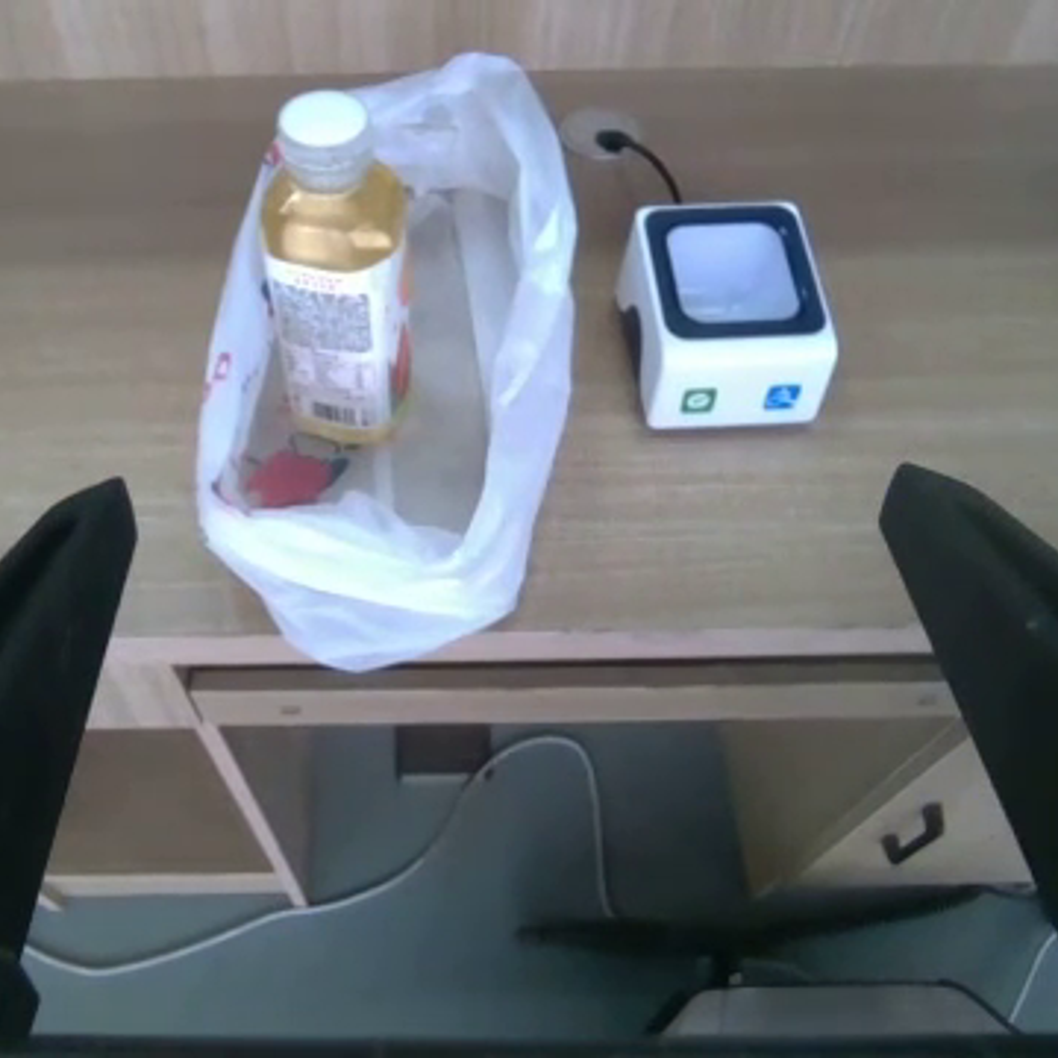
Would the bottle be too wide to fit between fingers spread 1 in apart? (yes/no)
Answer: yes
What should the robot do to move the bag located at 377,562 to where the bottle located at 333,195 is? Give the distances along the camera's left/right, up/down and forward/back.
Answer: left by 0.7 in, up by 5.8 in, forward by 0.6 in
